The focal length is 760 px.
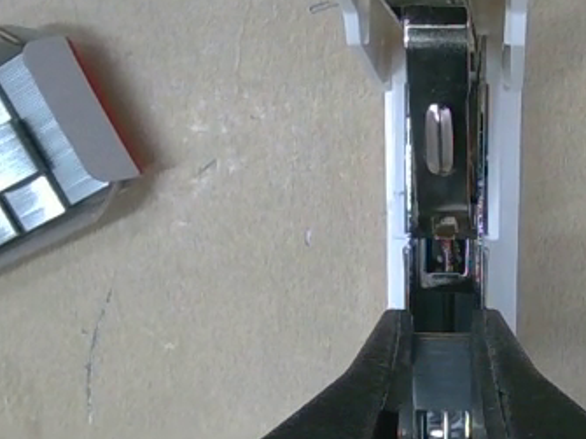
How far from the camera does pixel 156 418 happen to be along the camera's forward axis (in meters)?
0.204

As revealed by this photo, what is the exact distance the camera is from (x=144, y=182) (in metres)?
0.193

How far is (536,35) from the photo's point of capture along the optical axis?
0.535ft

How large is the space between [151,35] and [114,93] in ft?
0.054

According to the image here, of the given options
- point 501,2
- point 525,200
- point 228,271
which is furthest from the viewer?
point 228,271

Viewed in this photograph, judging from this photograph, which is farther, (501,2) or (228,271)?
(228,271)

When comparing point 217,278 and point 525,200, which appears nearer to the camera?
point 525,200

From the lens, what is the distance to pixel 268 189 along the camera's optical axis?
18.6cm

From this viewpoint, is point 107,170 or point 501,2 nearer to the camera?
point 501,2

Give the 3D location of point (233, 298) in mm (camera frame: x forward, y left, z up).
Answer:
(193, 14, -19)

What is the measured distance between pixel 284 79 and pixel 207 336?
66 mm

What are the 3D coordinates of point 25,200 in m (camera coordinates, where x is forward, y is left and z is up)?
(0.194, 0.061, 0.004)

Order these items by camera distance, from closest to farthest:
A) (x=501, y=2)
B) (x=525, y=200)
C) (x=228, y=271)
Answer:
1. (x=501, y=2)
2. (x=525, y=200)
3. (x=228, y=271)

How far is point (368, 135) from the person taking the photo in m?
0.178

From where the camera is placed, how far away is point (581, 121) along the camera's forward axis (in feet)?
0.538

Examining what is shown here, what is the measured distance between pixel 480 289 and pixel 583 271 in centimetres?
3.5

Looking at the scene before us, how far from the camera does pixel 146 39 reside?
187 mm

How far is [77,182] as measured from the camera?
0.619 feet

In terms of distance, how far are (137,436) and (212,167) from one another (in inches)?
2.90

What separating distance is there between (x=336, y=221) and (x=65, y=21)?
0.255 feet

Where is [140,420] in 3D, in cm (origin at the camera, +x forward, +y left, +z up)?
(20.5, 3.8, -5.2)

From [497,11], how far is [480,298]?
0.188ft

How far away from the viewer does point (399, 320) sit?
0.136 meters
